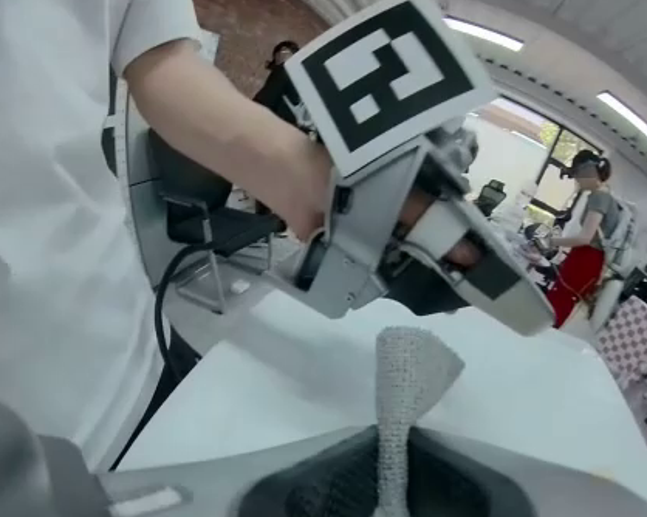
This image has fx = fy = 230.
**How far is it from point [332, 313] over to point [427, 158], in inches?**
It's about 4.1 in.

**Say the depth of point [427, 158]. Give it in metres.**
Somewhere near 0.086 m.

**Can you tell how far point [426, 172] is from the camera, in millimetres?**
Around 94 mm.

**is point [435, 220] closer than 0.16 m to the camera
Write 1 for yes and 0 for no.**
1

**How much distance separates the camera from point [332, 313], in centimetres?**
I'd say 14.6 cm.

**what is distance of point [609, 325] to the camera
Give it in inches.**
43.9 in or so.

